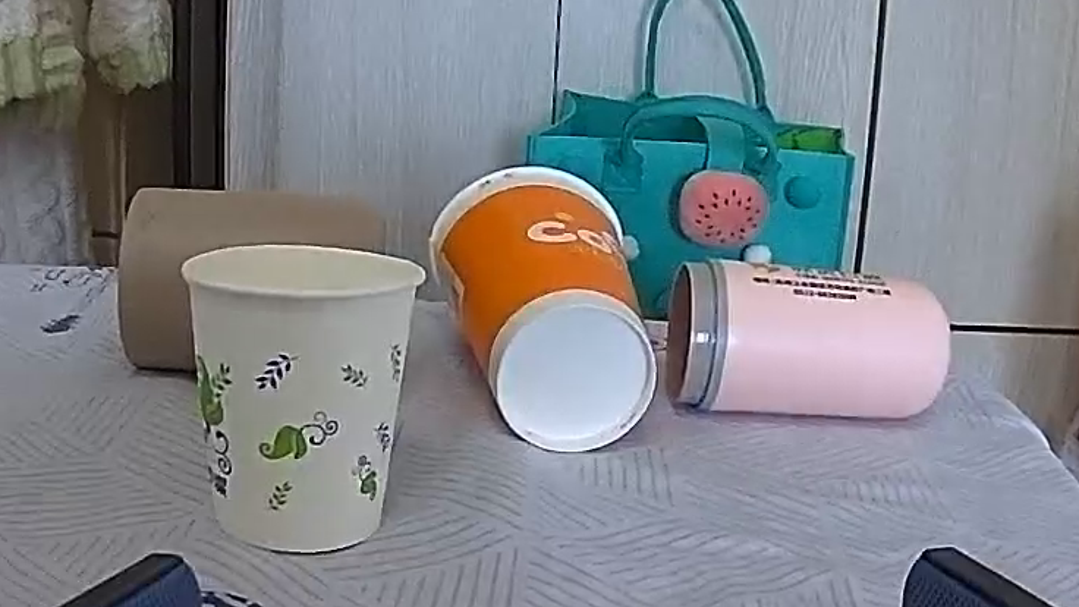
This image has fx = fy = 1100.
Q: Suppose the frame gets spun around a half turn. Would the pink cup @ [751, 335] then be to the left or right of the orange cup @ [531, 242]?
(A) right
(B) left
A: (B) left
Q: If you nudge a selection box from the pink cup @ [751, 335] to the orange cup @ [531, 242] on this image using arrow keys, do you press right or left?
(A) right
(B) left
A: (B) left
